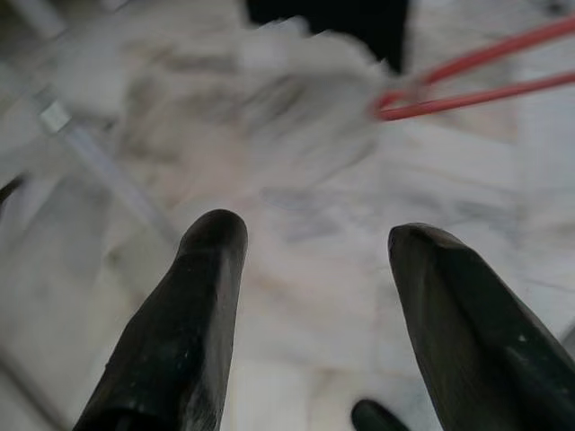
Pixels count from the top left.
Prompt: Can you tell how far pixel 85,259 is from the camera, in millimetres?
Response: Roughly 786 millimetres

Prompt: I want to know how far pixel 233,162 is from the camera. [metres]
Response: Roughly 0.826 metres

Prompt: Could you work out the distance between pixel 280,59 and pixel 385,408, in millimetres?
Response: Roughly 814 millimetres

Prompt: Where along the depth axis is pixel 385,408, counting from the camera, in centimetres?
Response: Roughly 62.5 centimetres

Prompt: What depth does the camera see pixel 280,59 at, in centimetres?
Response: Roughly 91.8 centimetres

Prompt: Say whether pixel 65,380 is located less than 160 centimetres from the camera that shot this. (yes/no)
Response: Yes

